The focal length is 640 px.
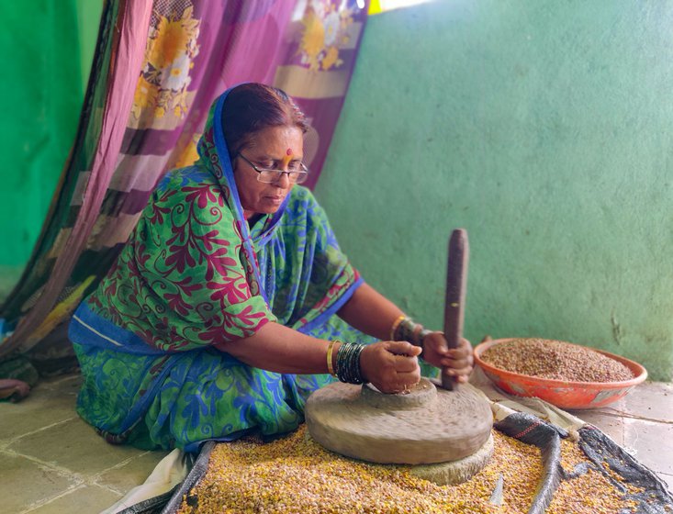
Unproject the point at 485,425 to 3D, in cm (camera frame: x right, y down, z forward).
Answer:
(40, 45, 172)

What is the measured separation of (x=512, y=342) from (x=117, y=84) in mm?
1873

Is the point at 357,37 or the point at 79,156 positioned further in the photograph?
the point at 357,37

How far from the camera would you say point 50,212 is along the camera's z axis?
7.66ft

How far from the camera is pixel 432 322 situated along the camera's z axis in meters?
3.22

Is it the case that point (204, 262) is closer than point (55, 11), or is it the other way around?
point (204, 262)

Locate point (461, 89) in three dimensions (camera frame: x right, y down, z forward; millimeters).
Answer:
(594, -797, 3033)

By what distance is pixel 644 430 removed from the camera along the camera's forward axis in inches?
92.3

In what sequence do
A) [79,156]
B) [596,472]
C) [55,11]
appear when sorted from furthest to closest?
[55,11]
[79,156]
[596,472]

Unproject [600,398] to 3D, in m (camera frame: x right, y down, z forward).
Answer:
(0.99, 0.54, 2.41)

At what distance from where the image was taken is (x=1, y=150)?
110 inches

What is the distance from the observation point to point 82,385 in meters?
2.43

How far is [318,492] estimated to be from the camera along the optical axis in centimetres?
150

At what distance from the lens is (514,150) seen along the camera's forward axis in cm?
298

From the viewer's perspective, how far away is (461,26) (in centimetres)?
300

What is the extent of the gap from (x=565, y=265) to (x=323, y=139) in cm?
132

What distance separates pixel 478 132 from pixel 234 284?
168 cm

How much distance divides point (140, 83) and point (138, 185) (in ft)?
1.36

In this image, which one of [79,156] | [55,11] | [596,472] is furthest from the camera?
[55,11]

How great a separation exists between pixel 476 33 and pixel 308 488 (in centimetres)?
228

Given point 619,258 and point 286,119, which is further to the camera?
point 619,258

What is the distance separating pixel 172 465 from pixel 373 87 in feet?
6.89

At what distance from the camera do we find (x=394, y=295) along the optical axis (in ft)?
10.8
